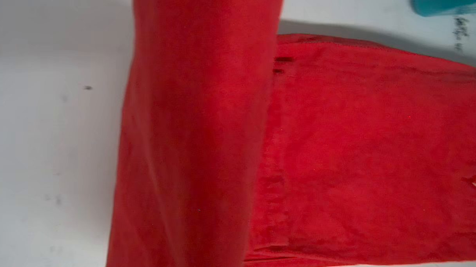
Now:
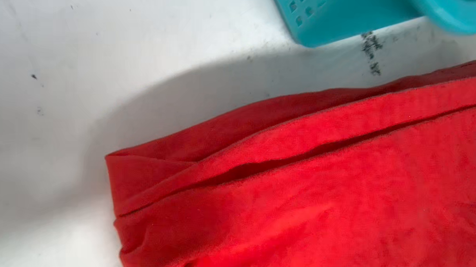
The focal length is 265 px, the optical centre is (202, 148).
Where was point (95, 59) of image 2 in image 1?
out of view
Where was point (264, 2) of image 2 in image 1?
out of view
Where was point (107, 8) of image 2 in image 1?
out of view
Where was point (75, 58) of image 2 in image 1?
out of view
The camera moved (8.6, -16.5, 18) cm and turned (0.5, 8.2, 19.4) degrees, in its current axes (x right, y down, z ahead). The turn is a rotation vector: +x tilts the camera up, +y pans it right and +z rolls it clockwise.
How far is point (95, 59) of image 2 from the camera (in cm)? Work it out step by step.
Match in image 1: out of view, so can't triangulate
Depth by eye ≈ 15.6 cm
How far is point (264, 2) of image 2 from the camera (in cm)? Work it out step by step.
Match in image 1: out of view, so can't triangulate
Depth by eye ≈ 19.9 cm
